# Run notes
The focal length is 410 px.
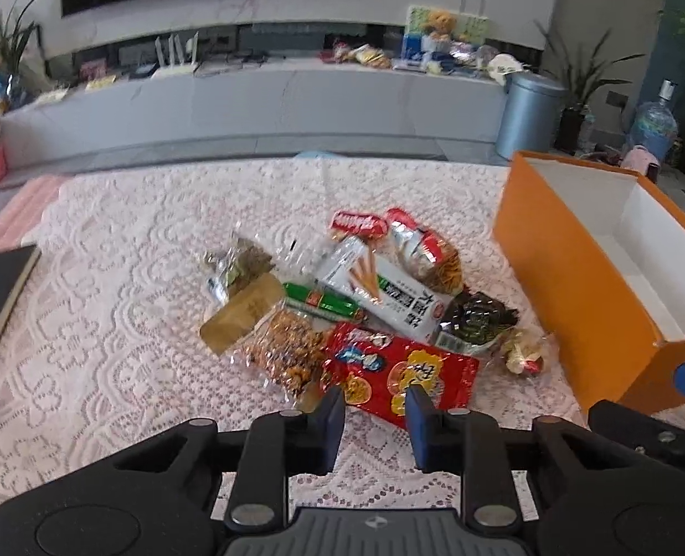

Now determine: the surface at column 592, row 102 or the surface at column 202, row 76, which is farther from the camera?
surface at column 592, row 102
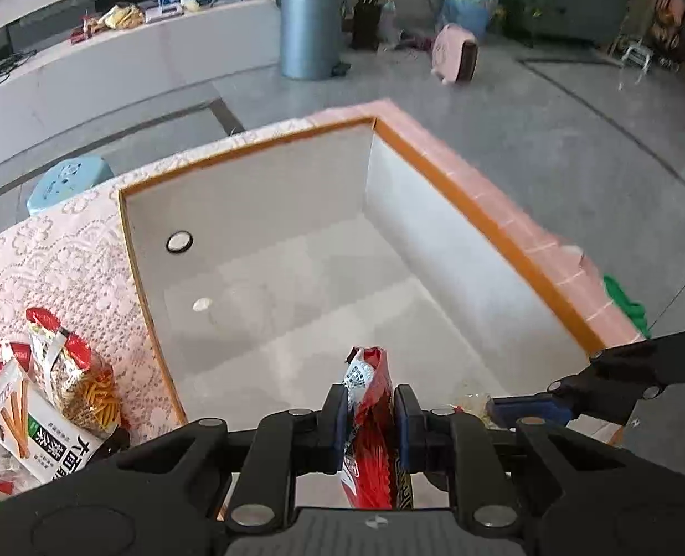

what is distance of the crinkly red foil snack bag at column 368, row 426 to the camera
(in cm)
12.4
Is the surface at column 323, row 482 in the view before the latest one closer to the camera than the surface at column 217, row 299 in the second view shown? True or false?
True.
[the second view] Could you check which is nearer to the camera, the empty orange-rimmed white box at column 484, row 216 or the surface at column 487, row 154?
empty orange-rimmed white box at column 484, row 216
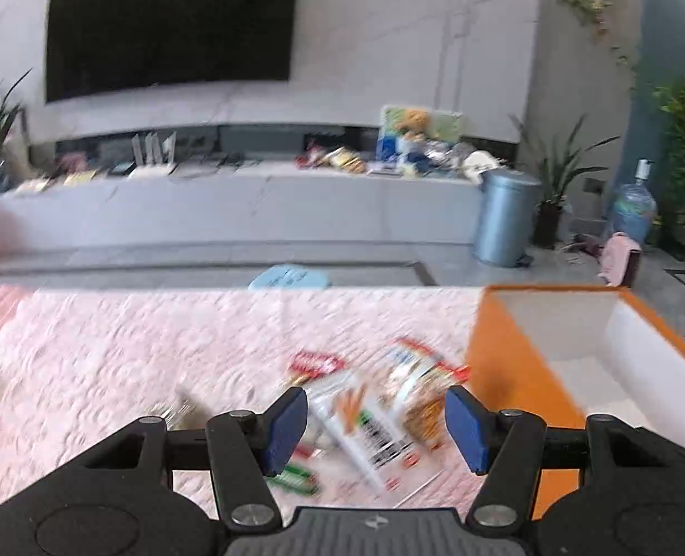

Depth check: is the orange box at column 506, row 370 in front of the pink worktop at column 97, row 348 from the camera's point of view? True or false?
True.
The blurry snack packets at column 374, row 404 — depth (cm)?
36.4
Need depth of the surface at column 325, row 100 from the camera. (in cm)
175.4
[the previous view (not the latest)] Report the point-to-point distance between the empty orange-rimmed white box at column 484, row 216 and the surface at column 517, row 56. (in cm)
222.8
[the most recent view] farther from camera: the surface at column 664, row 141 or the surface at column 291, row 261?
surface at column 664, row 141
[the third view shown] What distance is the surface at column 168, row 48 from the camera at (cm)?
145.4
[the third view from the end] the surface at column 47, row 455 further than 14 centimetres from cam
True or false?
True.
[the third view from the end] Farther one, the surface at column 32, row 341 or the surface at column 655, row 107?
surface at column 655, row 107
